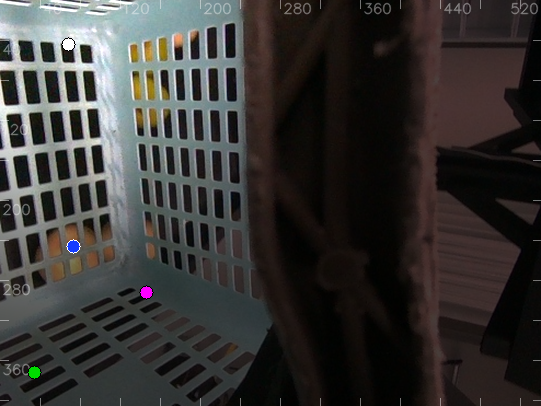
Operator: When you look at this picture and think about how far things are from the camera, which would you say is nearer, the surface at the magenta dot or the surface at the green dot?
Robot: the surface at the green dot
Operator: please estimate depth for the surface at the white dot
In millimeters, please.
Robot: 299 millimetres
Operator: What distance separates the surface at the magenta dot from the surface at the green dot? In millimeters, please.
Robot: 98 millimetres
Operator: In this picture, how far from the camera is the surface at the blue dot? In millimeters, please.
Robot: 332 millimetres
